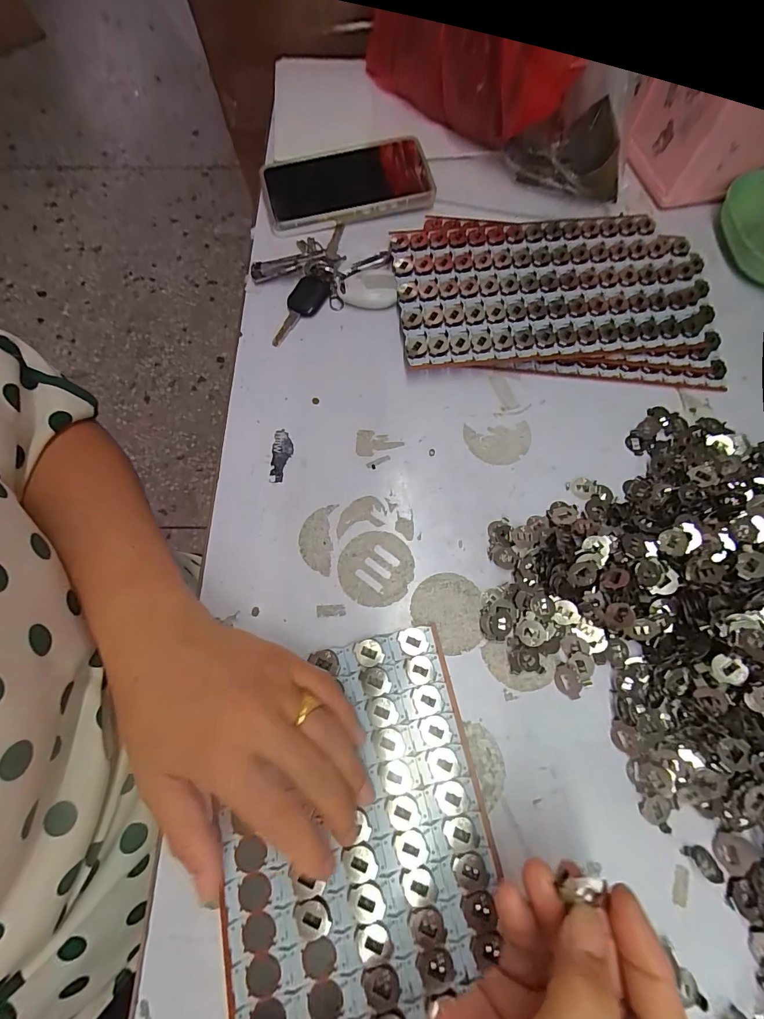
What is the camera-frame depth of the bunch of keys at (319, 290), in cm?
37.1
